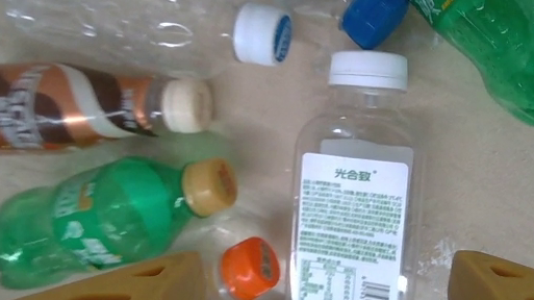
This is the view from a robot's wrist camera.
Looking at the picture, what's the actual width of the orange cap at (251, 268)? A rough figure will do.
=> 3 cm.
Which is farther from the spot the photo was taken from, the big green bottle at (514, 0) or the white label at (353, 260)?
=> The white label.
